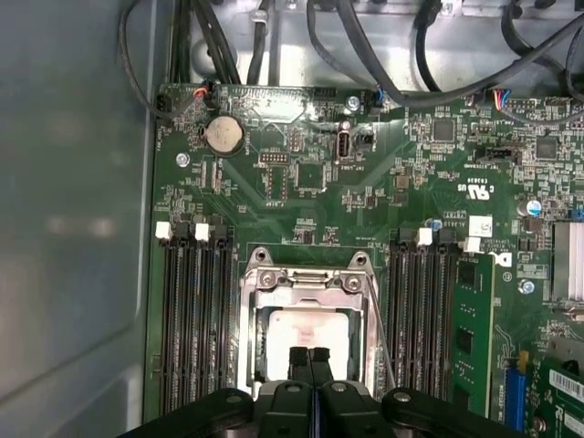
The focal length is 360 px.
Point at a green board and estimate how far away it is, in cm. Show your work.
Location: (454, 164)
Opposite edges: (151, 252), (552, 253)
Span in pixels = √((552 - 151)² + (253 - 252)²) = 401 px
Actual span ≈ 22.4 cm
Depth = focal length · actual span / span in pixels = 360 · 22.4 / 401 = 20.1 cm
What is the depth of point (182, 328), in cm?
20.0
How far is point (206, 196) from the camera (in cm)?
20.4
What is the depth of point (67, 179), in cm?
13.1
